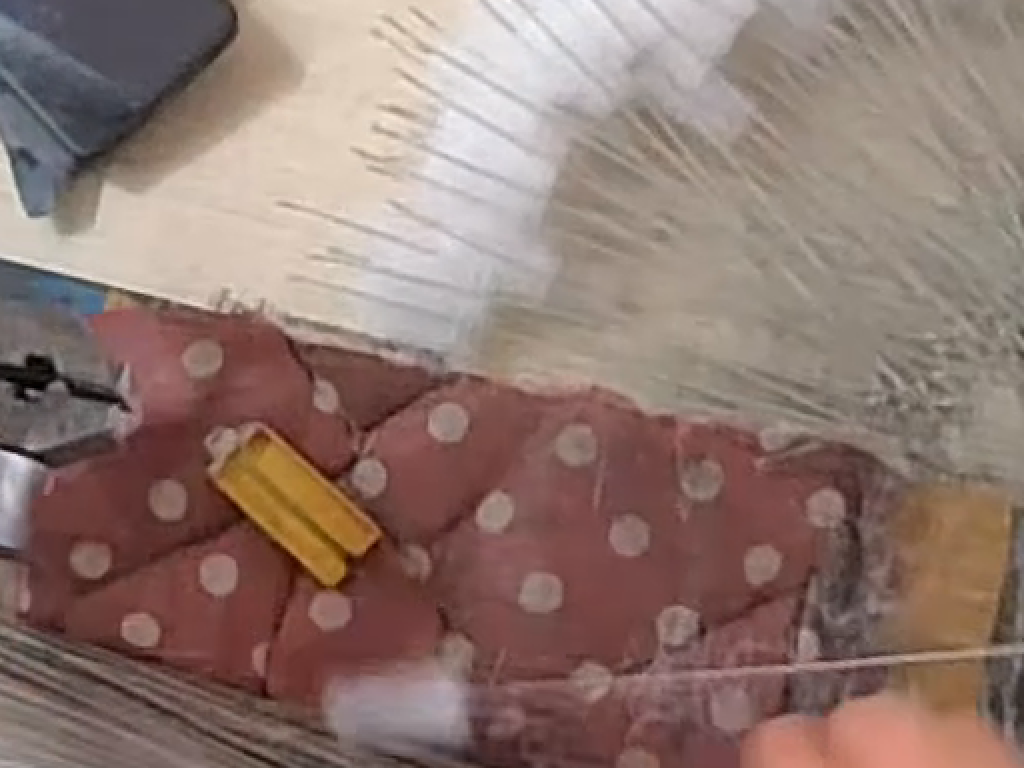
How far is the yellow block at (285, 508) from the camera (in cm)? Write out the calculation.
Edges: (215, 434), (360, 566)
Physical size ≈ 5.8 cm
Size in pixels = √((360 − 215)² + (566 − 434)²) = 196 px
Focal length ≈ 1400 px
Distance = focal length × physical size ÷ size in pixels = 1400 × 5.8 ÷ 196 = 41.4 cm
